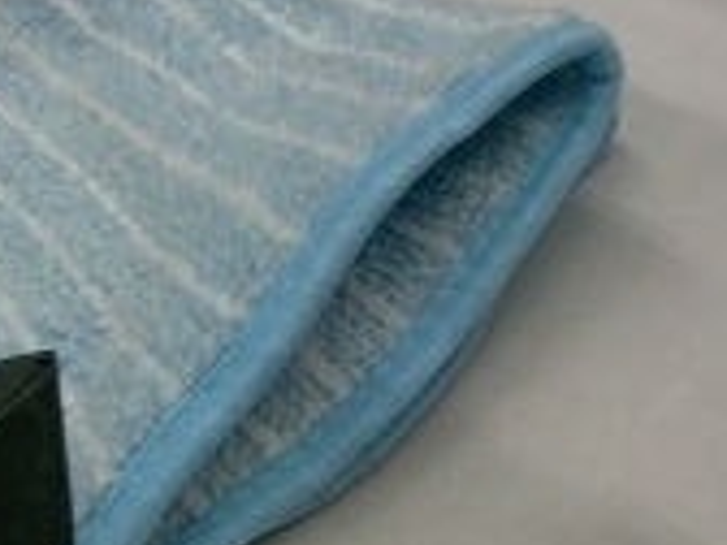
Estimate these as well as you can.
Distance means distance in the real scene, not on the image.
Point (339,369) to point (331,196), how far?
approx. 0.027 m
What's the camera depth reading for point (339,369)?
approx. 0.149 m
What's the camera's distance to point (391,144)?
approx. 0.144 m
